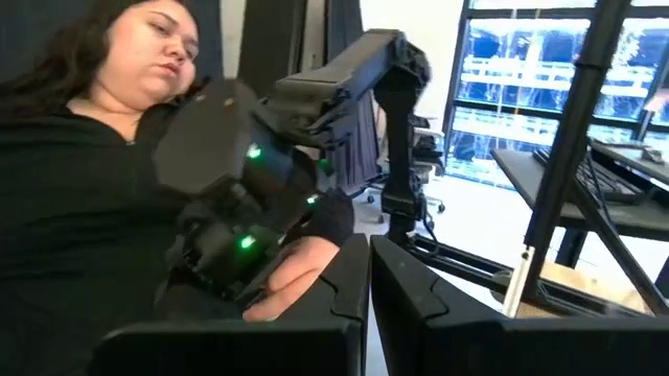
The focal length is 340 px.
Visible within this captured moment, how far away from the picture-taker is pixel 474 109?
3214mm

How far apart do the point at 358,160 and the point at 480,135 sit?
4.152ft

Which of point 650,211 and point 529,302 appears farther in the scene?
point 650,211

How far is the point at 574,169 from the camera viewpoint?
50.6 centimetres

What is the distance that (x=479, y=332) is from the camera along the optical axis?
41mm

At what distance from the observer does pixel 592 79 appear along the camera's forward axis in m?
0.47

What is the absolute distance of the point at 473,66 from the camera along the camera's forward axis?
308.3 centimetres

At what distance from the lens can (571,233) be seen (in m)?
1.39

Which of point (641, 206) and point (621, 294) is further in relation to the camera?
point (641, 206)

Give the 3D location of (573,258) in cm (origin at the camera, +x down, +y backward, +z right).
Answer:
(29.5, -139.5, 96.4)

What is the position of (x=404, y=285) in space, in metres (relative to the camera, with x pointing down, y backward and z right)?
(0.020, -0.071, 0.013)

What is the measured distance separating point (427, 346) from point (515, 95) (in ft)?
11.31

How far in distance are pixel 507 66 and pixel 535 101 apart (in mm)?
400

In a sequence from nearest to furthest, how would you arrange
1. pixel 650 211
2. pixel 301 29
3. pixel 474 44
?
pixel 650 211, pixel 301 29, pixel 474 44

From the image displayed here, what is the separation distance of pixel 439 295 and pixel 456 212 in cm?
296.0

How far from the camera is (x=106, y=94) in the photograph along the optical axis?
1.666 ft

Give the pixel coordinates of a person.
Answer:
(127,125)

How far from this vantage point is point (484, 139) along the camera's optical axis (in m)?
3.26
